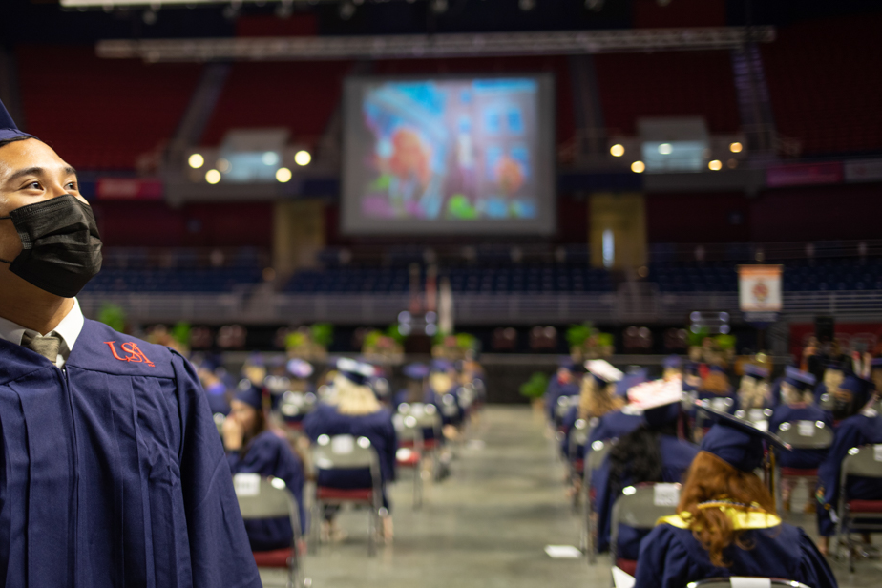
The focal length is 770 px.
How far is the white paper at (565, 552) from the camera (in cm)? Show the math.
Endpoints: (545, 551), (581, 551)
True size ≈ 27.2 cm
Size in pixels = 581 − 545 = 36 px
Depth = focal length × true size ÷ size in pixels = 770 × 27.2 ÷ 36 = 581.8 cm
